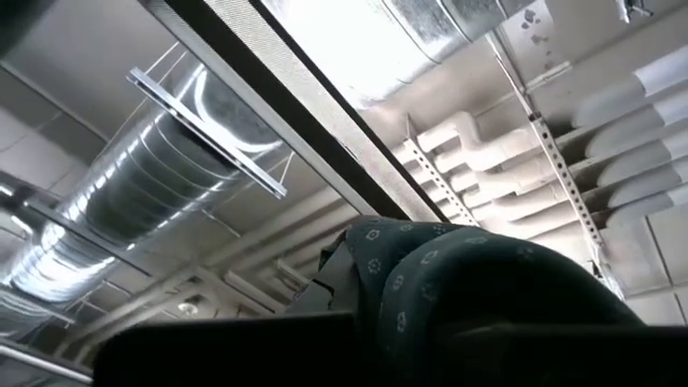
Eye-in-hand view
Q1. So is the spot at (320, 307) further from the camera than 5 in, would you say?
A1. No.

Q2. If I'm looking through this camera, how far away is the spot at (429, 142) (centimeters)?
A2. 151.1

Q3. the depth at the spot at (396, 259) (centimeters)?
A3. 8.7

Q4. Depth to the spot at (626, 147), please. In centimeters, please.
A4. 101.2

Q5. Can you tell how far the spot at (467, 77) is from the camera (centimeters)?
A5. 142.1

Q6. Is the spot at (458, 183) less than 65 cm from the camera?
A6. No.

